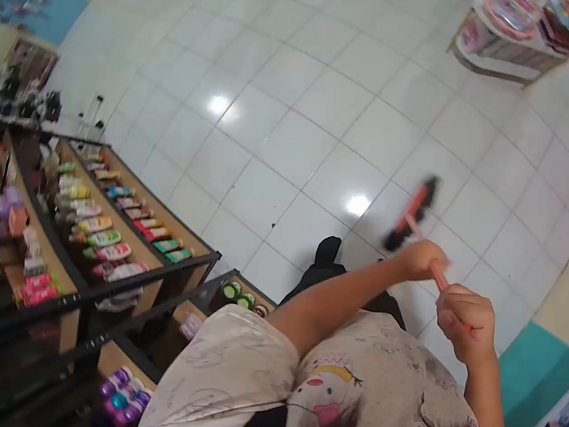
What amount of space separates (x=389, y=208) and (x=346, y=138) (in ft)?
1.249

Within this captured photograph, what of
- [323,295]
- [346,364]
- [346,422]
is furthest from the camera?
[323,295]

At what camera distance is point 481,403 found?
222 millimetres

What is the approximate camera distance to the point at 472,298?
24.4cm

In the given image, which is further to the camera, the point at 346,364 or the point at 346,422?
the point at 346,364

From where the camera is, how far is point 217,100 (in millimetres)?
1401

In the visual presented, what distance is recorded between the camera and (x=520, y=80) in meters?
0.937

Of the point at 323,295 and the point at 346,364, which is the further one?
the point at 323,295

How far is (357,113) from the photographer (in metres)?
1.220

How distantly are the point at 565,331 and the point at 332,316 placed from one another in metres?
1.902

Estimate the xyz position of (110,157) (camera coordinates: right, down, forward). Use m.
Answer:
(-1.175, -0.392, 1.568)

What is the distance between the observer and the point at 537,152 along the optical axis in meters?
0.957

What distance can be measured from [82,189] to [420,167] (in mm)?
1603

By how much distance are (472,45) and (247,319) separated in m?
1.450

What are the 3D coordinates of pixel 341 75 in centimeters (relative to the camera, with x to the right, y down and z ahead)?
(25.4, -68.6, 122.9)

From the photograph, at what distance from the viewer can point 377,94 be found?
119.9cm

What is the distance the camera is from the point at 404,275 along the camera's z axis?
1.444 feet

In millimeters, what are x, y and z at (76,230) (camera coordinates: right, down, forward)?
(-891, 45, 930)

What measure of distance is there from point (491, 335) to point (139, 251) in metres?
1.224

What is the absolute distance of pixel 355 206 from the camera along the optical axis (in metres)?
1.218

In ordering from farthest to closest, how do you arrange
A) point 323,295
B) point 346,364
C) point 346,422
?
point 323,295 → point 346,364 → point 346,422

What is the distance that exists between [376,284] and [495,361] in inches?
9.07
